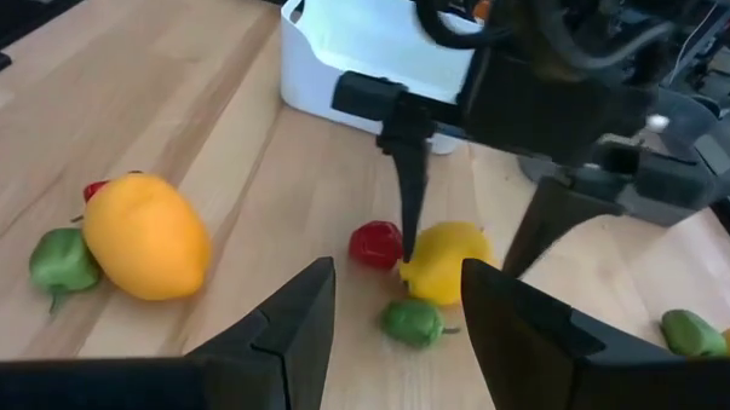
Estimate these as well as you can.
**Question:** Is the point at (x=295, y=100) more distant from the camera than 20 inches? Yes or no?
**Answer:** no

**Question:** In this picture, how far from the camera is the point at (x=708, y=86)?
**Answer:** around 128.6 inches

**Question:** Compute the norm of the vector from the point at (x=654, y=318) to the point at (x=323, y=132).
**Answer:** around 12.5 inches

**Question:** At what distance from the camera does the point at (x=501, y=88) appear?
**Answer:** around 5.8 inches

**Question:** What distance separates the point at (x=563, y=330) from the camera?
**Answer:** around 2.7 inches

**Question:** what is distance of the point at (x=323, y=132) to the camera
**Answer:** around 14.1 inches

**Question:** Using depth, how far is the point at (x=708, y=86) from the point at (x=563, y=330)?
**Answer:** around 172.1 inches

